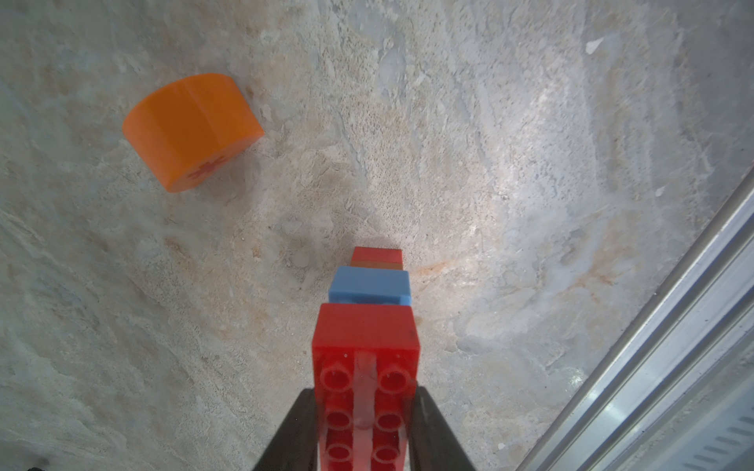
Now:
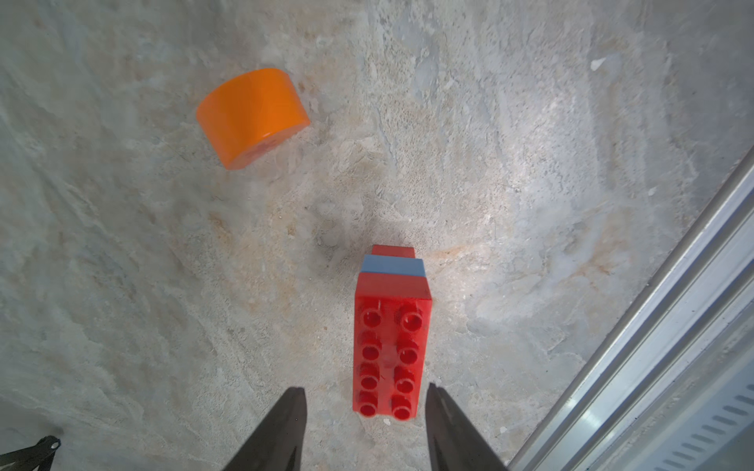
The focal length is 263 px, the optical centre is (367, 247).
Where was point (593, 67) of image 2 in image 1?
[588, 50]
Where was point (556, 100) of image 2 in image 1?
[546, 92]
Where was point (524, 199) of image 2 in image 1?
[513, 206]
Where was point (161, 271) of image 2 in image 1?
[123, 300]
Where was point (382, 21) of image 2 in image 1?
[335, 9]
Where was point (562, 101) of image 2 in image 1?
[553, 92]
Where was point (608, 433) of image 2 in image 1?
[614, 446]
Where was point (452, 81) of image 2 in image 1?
[423, 76]
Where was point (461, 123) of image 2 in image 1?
[436, 124]
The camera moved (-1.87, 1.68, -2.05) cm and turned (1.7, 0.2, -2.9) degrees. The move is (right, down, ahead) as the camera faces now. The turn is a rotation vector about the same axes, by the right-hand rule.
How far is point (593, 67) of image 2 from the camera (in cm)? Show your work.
In image 1: (588, 50)
Lens distortion: small, but non-square pixels can throw off triangulation
Depth ≈ 14.5 cm
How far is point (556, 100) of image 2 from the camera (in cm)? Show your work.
In image 1: (546, 92)
Lens distortion: small, but non-square pixels can throw off triangulation
Depth ≈ 15.2 cm
